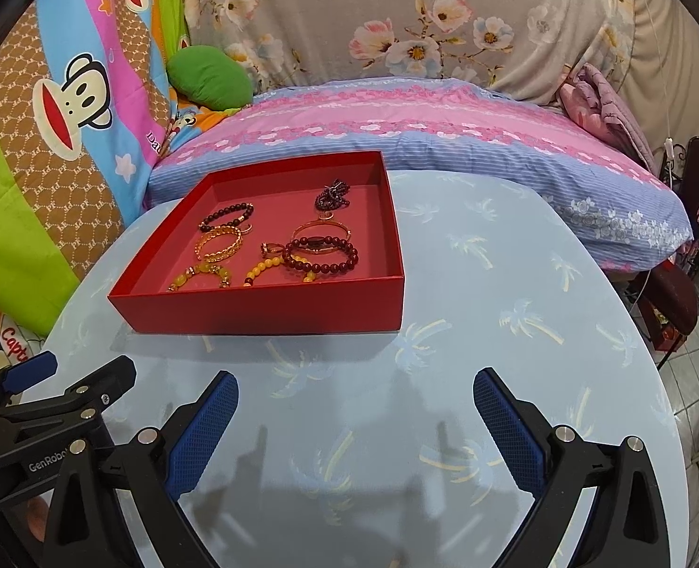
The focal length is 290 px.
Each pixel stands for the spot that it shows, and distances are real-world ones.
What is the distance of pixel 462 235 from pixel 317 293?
175mm

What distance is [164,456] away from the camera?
53mm

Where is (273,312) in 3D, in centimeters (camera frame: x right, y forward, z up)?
(-5.0, 18.7, -1.9)

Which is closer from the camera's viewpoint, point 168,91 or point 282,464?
point 282,464

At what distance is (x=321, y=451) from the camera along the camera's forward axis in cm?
14.6

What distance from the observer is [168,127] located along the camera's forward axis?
0.545 metres

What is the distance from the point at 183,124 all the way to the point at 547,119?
110.9cm

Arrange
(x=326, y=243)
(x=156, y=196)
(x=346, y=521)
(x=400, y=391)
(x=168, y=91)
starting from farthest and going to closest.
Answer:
(x=168, y=91) > (x=156, y=196) > (x=326, y=243) > (x=400, y=391) > (x=346, y=521)

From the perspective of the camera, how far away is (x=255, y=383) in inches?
7.09

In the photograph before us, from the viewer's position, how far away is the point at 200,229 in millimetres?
328

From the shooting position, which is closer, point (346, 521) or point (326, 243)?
point (346, 521)

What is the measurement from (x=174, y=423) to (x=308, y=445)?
0.335ft

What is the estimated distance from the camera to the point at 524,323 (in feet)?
0.629

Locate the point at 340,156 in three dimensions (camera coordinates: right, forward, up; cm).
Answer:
(-1.2, 34.2, 16.0)

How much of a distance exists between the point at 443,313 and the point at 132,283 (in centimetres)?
27.3

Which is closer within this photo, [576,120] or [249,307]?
[249,307]

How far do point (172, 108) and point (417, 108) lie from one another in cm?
66.7

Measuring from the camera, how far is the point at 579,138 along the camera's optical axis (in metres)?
0.568

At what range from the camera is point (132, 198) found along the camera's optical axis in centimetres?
41.4

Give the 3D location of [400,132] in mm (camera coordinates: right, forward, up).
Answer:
(83, 431, 250)

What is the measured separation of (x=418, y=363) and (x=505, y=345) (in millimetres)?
66

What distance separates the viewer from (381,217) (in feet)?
1.008

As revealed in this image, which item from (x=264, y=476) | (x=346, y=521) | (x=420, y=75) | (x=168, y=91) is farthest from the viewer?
(x=420, y=75)
